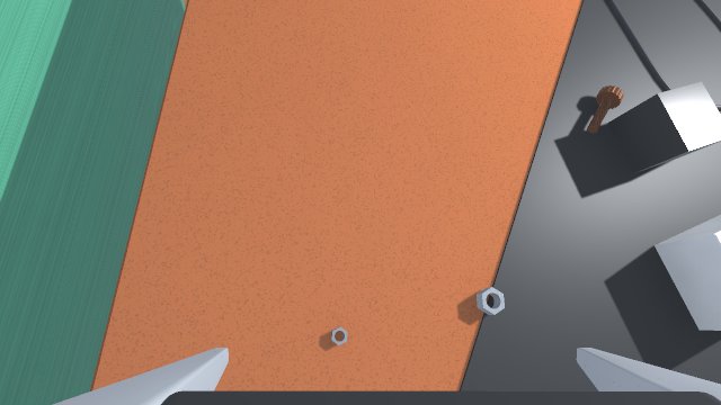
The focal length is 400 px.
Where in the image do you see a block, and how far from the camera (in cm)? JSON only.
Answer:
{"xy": [667, 126], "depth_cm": 29.9}

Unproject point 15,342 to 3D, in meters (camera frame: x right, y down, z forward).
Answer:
(-0.301, 0.122, 0.347)

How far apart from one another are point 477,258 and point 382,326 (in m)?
0.086

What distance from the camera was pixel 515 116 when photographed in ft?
1.082

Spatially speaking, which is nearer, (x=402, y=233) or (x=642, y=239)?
(x=402, y=233)

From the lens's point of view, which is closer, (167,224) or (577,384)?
(167,224)

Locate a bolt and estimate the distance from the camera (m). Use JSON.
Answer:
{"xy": [605, 102], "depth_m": 0.334}

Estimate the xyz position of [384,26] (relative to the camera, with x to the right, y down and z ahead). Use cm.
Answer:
(2.0, -14.5, 32.8)

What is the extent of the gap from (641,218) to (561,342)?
0.129m

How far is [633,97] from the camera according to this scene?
359mm

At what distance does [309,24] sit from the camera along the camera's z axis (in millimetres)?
314

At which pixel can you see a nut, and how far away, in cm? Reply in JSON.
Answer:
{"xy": [345, 335], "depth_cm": 25.0}

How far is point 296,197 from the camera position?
0.274 m

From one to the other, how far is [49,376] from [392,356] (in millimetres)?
379

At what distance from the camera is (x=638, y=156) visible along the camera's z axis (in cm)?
32.7

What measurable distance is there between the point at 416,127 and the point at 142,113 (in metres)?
0.434

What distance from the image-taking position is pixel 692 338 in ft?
0.994

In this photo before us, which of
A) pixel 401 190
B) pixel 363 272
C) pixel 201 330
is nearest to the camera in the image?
pixel 201 330

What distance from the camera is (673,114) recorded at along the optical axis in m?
0.297

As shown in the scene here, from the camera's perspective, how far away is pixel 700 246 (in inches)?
11.26
